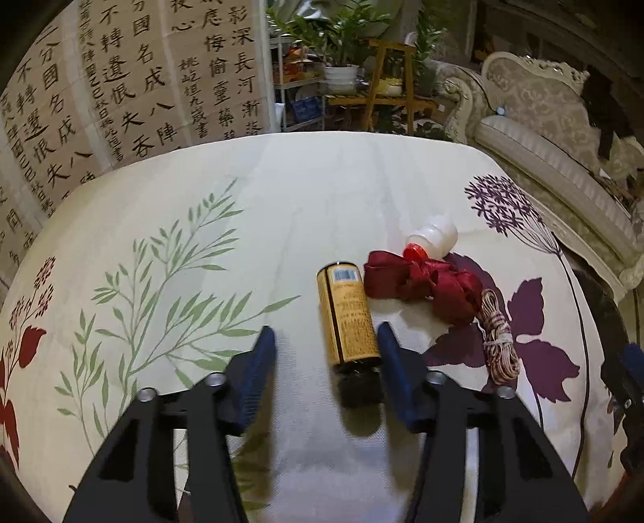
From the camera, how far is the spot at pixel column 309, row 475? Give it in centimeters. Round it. Depth: 8 centimeters.
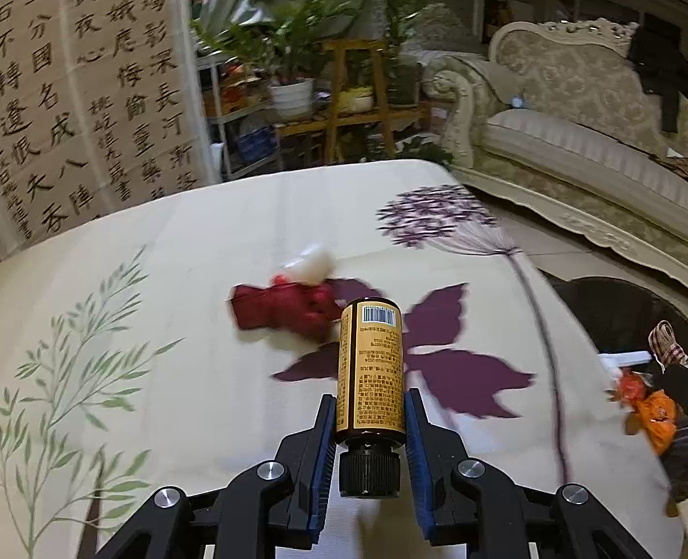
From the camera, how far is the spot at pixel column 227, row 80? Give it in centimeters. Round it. Depth: 129 centimeters.
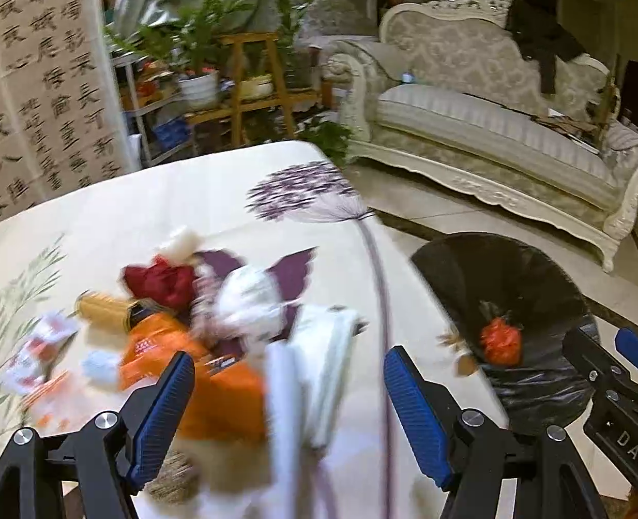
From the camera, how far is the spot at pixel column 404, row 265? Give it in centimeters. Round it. Depth: 23 centimeters.
